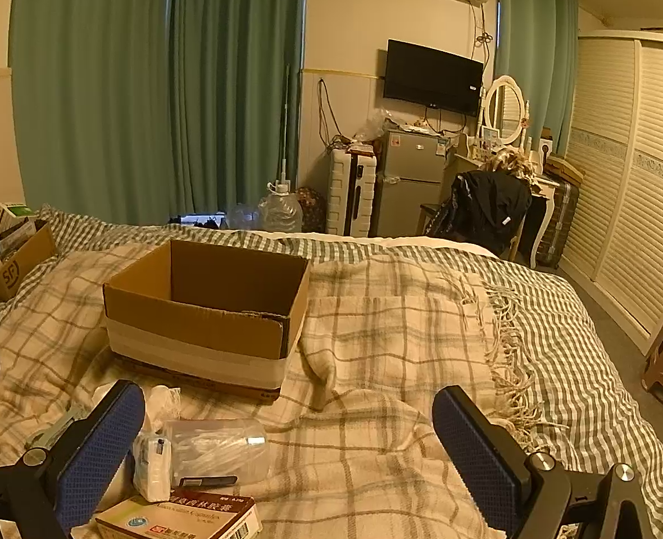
### please estimate depth for pixel x=158, y=29
The estimated depth of pixel x=158, y=29 from the camera is 65.1 in.

### Tell me the distance between the camera and pixel x=256, y=243.
The range from the camera to pixel x=256, y=243 is 28.5 in.

### Between pixel x=202, y=352 and pixel x=256, y=243, what's the distance?
The distance separating pixel x=202, y=352 and pixel x=256, y=243 is roughly 16.2 in.

